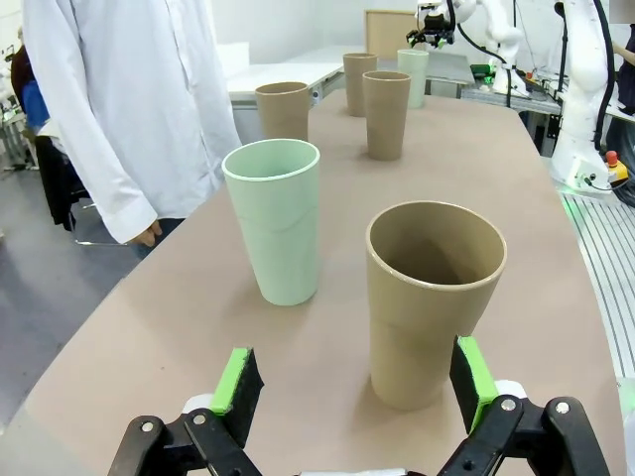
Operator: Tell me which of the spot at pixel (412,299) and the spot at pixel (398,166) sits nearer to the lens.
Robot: The spot at pixel (412,299).
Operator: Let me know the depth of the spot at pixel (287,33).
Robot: 257.6 centimeters.
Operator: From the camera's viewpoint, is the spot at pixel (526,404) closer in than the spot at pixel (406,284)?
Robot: Yep.
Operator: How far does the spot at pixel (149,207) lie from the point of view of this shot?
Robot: 63.6 centimeters.
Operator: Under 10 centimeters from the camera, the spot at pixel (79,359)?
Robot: Nope.
